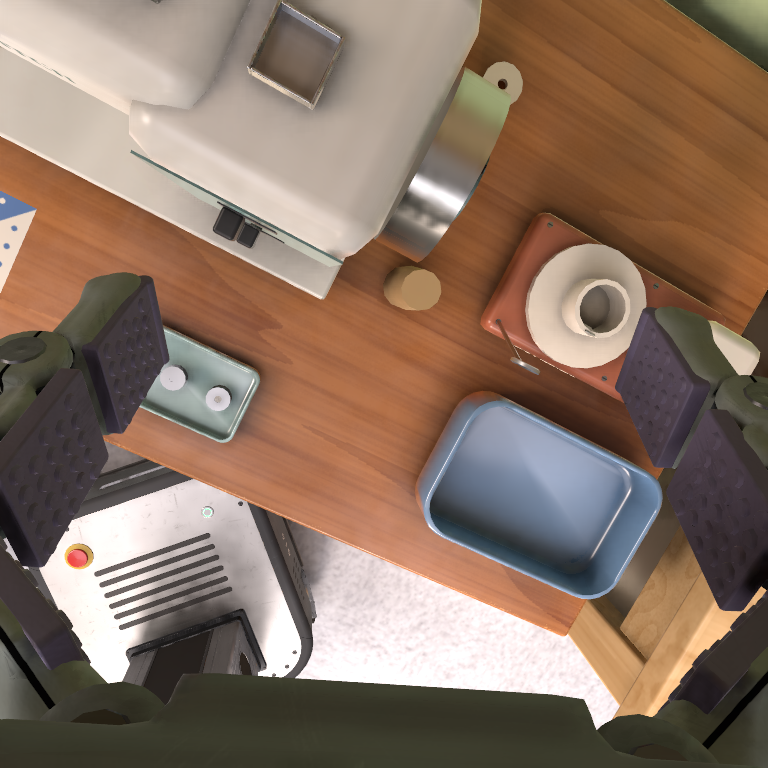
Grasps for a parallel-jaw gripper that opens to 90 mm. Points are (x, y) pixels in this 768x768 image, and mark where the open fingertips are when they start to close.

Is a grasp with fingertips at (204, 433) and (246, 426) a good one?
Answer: No

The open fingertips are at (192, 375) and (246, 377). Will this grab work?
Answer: No

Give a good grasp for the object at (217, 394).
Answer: [[191, 399], [247, 393]]

